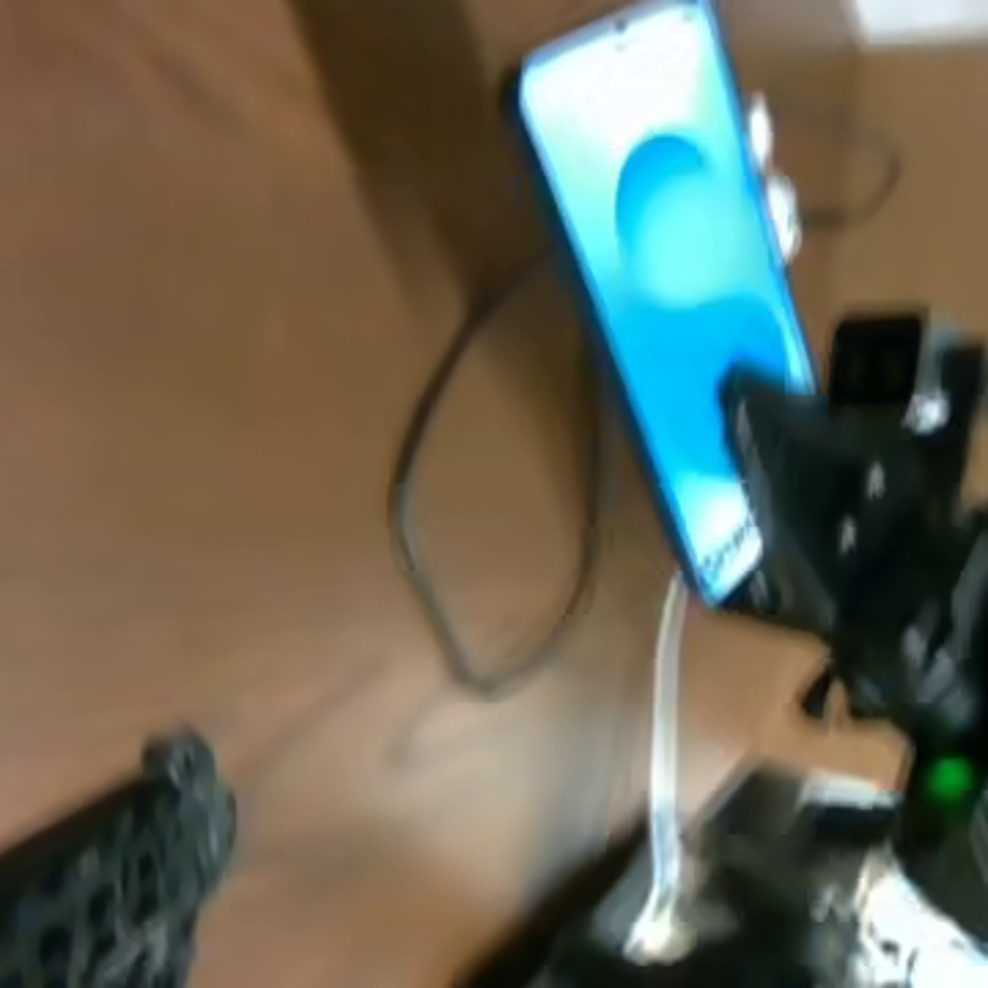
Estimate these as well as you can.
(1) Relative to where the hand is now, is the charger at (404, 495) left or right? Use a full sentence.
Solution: Horizontally, the charger at (404, 495) is offset from the gripper to the left.
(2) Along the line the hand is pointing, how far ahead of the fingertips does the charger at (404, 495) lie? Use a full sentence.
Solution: Only counting the approach direction, the charger at (404, 495) is forward of the fingertip plane by 0.252 m.
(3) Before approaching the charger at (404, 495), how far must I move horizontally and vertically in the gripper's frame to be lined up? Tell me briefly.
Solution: It's 0.085 m to the left and 0.087 m down.
